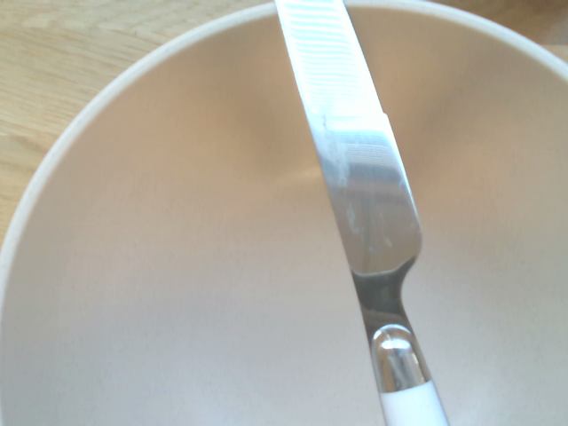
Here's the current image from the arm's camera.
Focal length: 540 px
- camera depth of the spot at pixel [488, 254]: 7.7 inches
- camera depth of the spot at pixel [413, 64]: 6.3 inches
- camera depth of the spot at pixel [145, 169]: 6.9 inches
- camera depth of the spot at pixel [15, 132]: 9.3 inches
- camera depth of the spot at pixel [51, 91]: 9.4 inches
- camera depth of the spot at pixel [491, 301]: 7.7 inches
